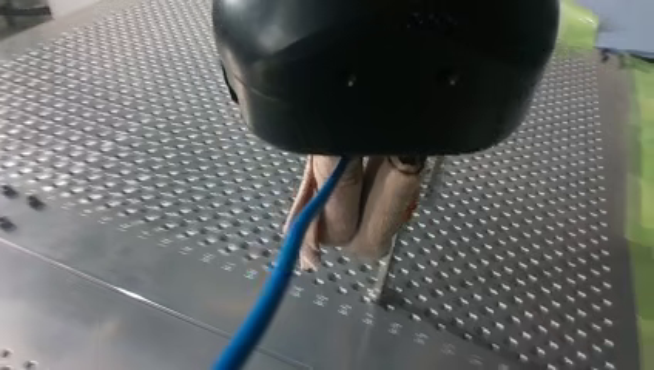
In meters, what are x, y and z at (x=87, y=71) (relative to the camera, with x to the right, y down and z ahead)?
(-0.304, -0.159, 0.583)

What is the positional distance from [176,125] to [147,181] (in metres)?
0.097

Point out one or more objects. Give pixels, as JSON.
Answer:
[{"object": "blue cable", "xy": [266, 301]}]

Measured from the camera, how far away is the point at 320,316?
346 millimetres

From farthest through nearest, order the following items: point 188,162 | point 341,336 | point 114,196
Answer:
1. point 188,162
2. point 114,196
3. point 341,336

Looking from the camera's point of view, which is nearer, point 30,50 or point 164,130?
point 164,130

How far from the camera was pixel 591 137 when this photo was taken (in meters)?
0.565

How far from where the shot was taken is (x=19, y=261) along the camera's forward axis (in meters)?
0.359

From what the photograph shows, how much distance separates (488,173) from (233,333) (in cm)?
31.2

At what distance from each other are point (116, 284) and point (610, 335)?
37.3 centimetres

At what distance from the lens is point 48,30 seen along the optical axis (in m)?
0.662

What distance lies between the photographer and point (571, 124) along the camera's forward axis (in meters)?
0.586

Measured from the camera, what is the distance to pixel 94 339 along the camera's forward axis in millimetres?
317

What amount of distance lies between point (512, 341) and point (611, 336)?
0.257 feet

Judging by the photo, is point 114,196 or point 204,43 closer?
point 114,196

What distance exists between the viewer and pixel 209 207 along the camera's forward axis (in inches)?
16.63

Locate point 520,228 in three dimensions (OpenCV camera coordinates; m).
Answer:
(0.174, 0.027, 0.435)

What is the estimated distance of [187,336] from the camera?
12.78 inches
